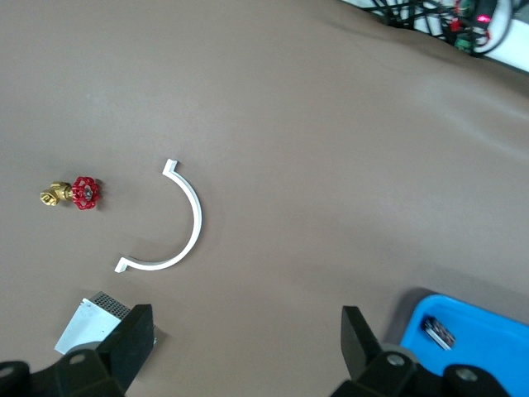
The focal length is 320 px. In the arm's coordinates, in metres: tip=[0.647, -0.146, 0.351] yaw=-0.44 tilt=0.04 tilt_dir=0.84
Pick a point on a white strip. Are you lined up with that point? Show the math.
White strip: pixel (169, 171)
Where the gripper would land: (258, 229)
Gap right in the picture ≈ -0.134 m
Gap up in the picture ≈ 0.095 m
Picture right, in the arm's axes = (cos(yaw), sin(yaw)) = (cos(-0.44), sin(-0.44)) = (0.905, -0.426)
Picture up, in the arm's axes = (-sin(yaw), cos(yaw)) = (0.426, 0.905)
Move = gap right · picture right + gap up · picture up = -0.134 · (0.905, -0.426) + 0.095 · (0.426, 0.905) = (-0.081, 0.143) m
Goal = tip + move = (0.647, -0.146) + (-0.081, 0.143) = (0.566, -0.003) m
Distance to move = √((-0.081)² + 0.143²) = 0.164 m
Lined up (within 0.02 m)? 0.164 ≥ 0.02, so no
